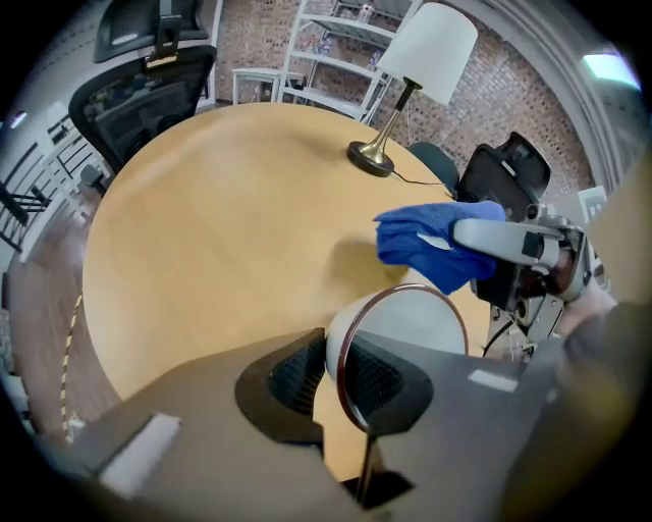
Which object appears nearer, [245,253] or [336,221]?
[245,253]

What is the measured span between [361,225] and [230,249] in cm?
18.9

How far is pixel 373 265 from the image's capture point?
21.4cm

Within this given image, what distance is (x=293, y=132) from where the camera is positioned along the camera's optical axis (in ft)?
1.083

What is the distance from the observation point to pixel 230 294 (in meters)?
0.143

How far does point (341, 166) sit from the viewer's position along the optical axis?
30.7 centimetres

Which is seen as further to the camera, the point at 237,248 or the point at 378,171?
the point at 378,171

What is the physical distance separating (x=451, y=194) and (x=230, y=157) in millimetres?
712

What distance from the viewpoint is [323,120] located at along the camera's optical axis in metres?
0.427

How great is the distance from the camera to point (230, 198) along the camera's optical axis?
0.633 ft

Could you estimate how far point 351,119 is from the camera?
0.530 meters

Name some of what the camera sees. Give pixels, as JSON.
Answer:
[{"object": "mug", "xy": [411, 324]}]

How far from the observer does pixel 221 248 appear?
16.0cm

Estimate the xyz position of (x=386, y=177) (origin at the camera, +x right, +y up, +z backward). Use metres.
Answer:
(0.148, 0.198, -0.346)

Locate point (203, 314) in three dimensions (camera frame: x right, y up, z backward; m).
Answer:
(-0.125, -0.058, -0.125)

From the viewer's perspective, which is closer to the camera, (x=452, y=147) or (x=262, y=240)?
(x=262, y=240)

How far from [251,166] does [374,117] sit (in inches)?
86.09

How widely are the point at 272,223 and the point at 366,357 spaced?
0.183 m
